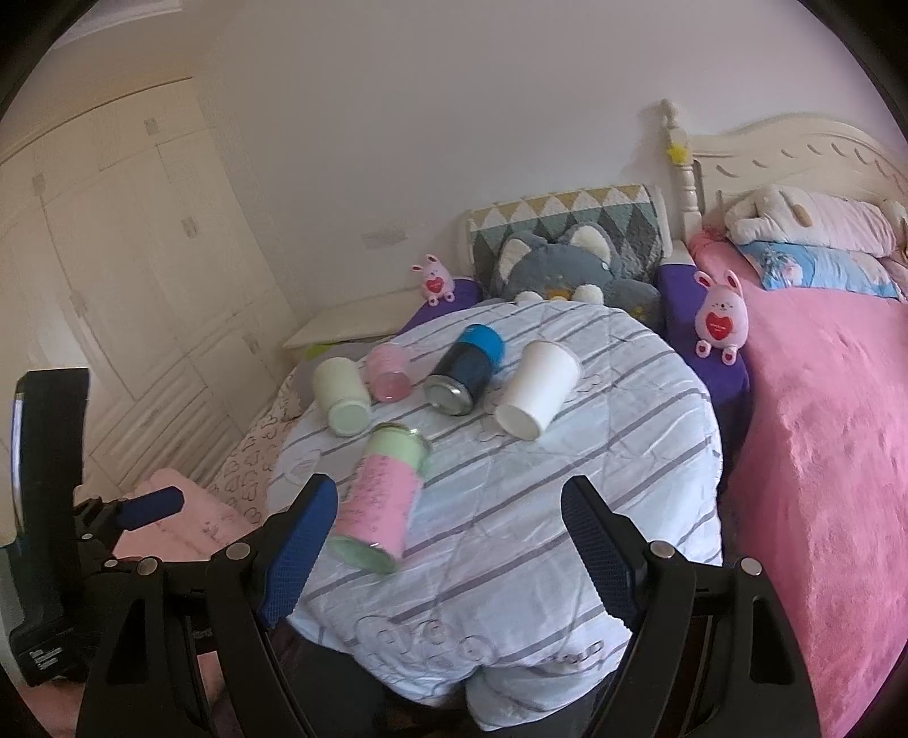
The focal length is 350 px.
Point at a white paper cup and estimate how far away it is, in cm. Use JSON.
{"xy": [546, 375], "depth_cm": 33.4}
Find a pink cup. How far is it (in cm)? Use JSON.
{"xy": [386, 362], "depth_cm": 47.9}
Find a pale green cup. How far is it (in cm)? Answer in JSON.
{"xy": [341, 395], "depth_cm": 43.6}
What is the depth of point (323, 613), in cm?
26.6
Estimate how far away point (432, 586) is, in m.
0.25
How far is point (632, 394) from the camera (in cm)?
34.2
